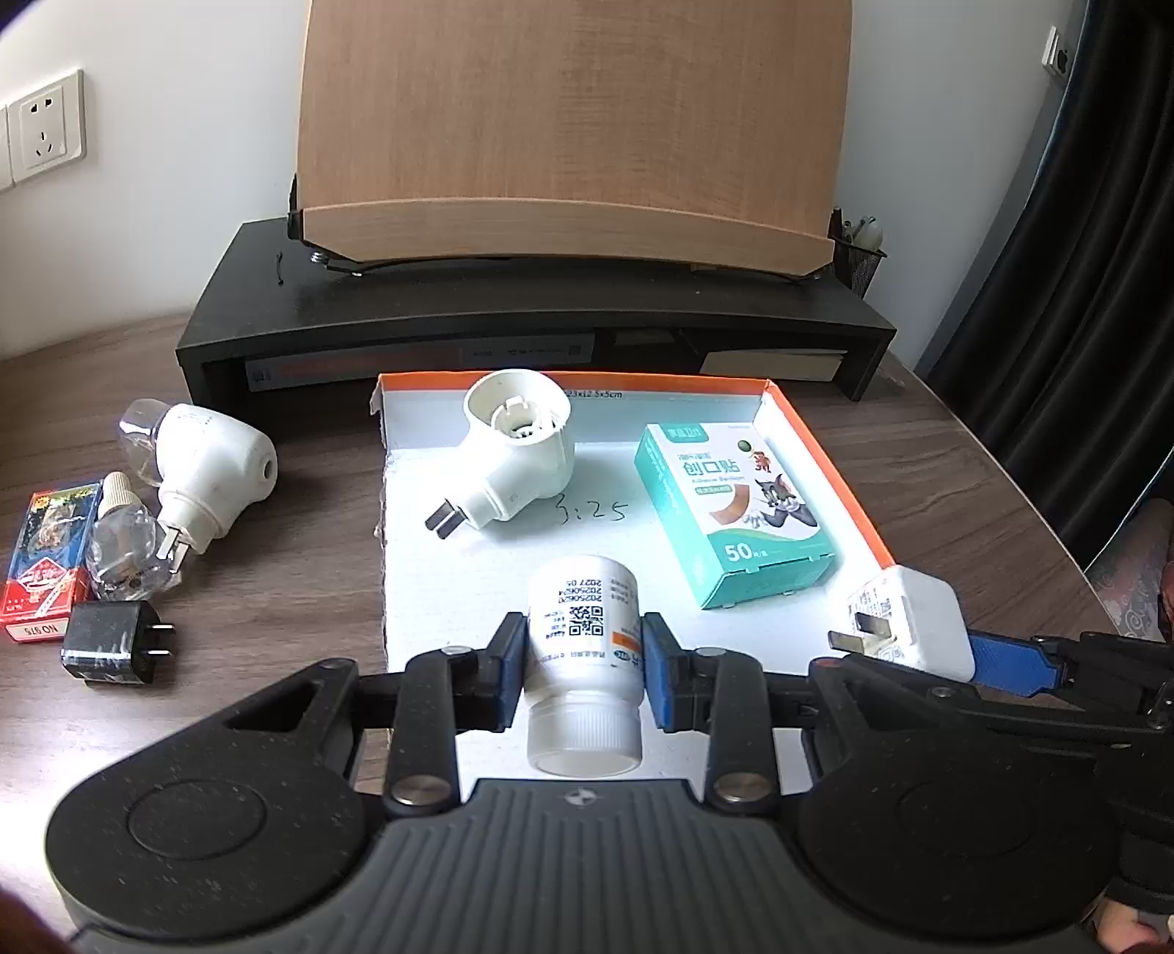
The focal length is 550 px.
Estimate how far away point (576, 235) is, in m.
0.30
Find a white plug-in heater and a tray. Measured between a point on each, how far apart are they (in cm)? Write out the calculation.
White plug-in heater: at (518, 459), depth ≈ 23.1 cm
Tray: at (830, 470), depth ≈ 26.6 cm
Gap across the image ≈ 15.7 cm
Depth gap = 26.6 − 23.1 = 3.5 cm
Distance = √(gap across the image² + depth gap²) = √(15.7² + 3.5²) = 16.1 cm
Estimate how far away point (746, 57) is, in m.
0.27
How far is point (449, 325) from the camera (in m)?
0.26
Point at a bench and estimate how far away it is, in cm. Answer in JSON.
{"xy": [294, 573], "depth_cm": 22.5}
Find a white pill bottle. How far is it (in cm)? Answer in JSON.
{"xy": [584, 646], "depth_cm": 12.8}
